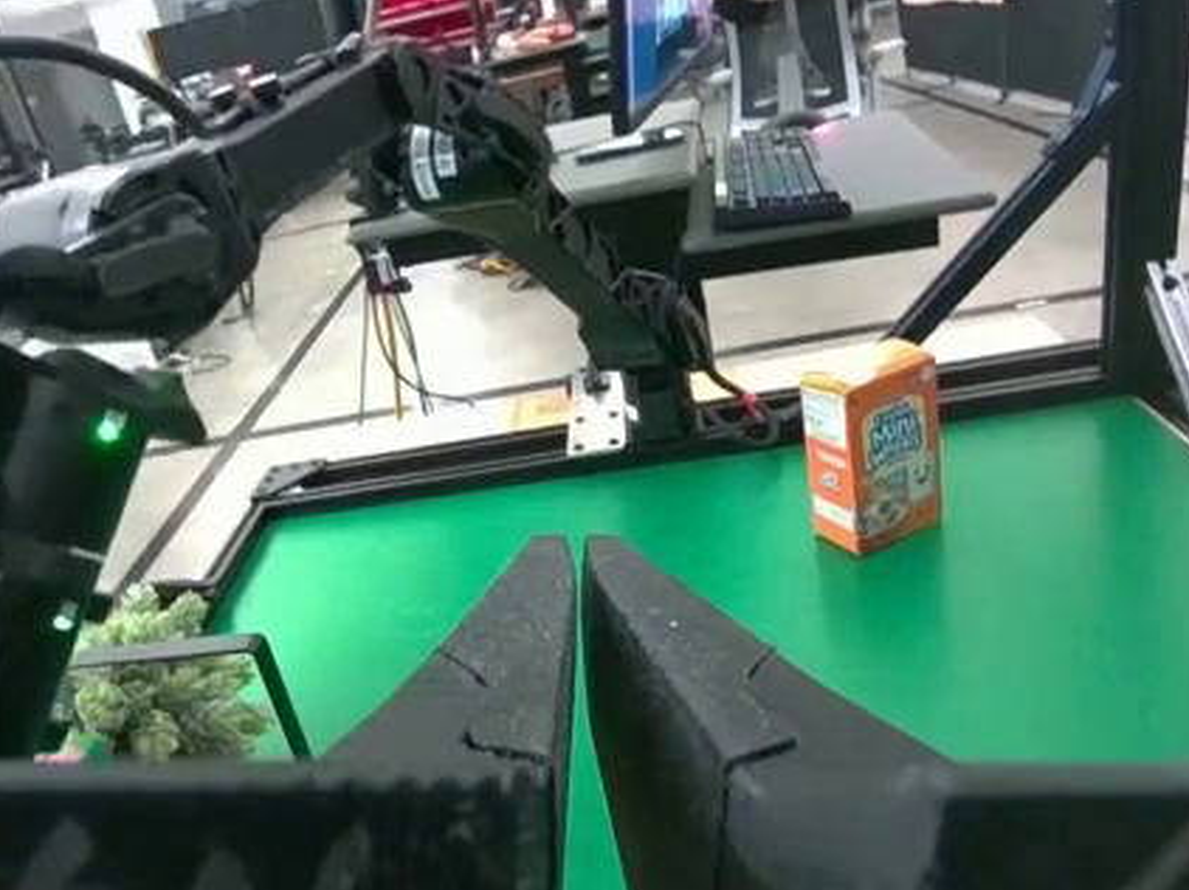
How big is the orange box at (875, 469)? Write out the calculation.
Real span: about 13.2 cm
Endpoints: (866, 349), (881, 548)
Apparent span = sqrt((881 - 866)^2 + (548 - 349)^2) = 200 px
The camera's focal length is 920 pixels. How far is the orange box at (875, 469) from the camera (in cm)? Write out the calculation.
Depth = focal length * real span / apparent span = 920 * 13.2 / 200 = 60.7 cm
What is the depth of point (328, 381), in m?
3.661
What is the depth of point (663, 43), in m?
1.099
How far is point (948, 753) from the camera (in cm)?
44.7
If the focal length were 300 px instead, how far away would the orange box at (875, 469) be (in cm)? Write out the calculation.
Depth = focal length * real span / apparent span = 300 * 13.2 / 200 = 19.8 cm
